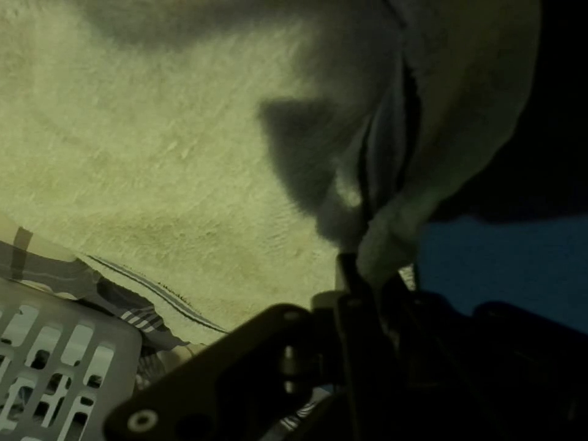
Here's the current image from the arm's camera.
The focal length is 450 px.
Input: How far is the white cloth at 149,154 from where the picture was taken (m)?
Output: 0.171 metres.
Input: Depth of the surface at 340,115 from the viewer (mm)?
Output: 141 millimetres.
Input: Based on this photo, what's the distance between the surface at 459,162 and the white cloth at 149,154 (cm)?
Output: 11.1 centimetres.
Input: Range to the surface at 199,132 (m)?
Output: 0.158 metres.
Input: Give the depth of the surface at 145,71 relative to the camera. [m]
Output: 0.139 metres.
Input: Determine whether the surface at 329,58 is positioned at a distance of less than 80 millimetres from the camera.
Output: Nope.
